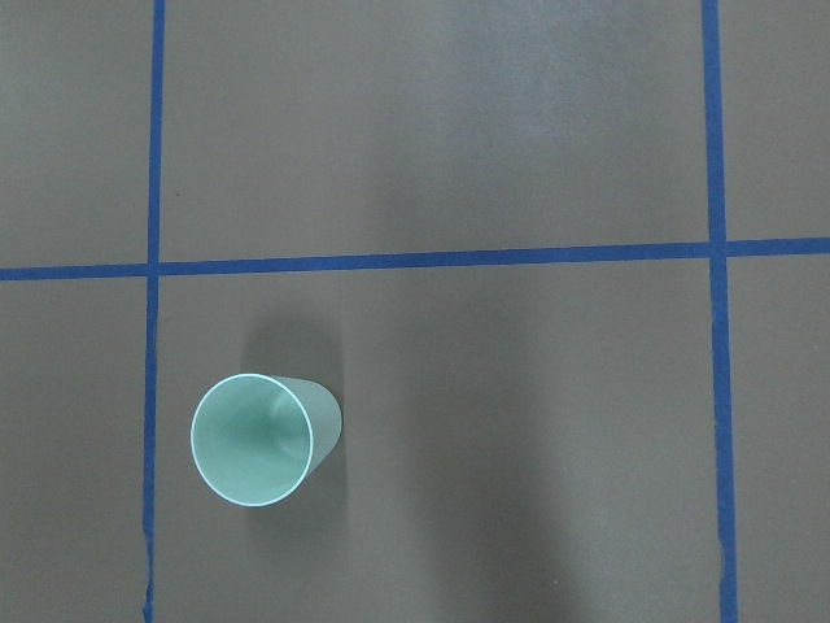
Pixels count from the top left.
Quick one: is the green cup under 0.2 meters wide? Yes or no?
yes

Tell me the distance from the viewpoint to the green cup.
Maybe 0.430 meters.

